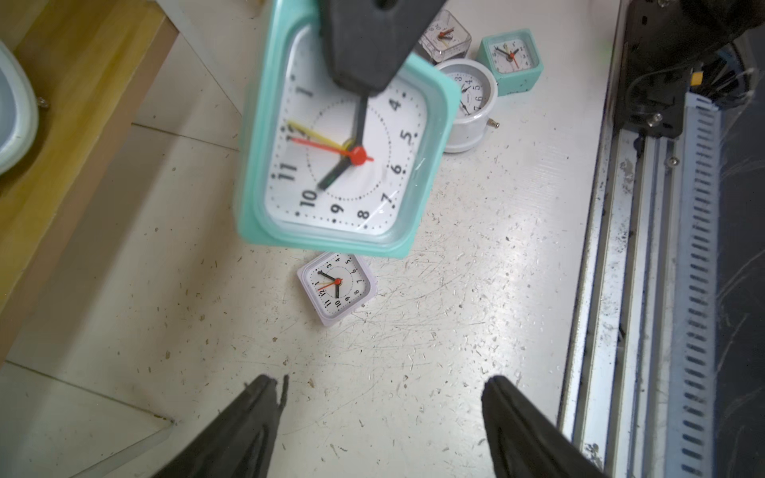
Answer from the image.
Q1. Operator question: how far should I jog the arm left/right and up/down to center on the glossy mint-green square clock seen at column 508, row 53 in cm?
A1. 15.0 right; 12.9 up

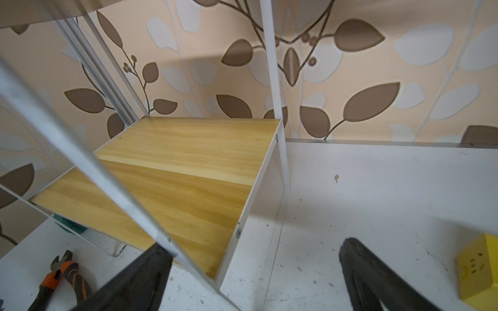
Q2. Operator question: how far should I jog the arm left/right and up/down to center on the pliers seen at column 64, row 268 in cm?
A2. 33.8 left; 22.4 down

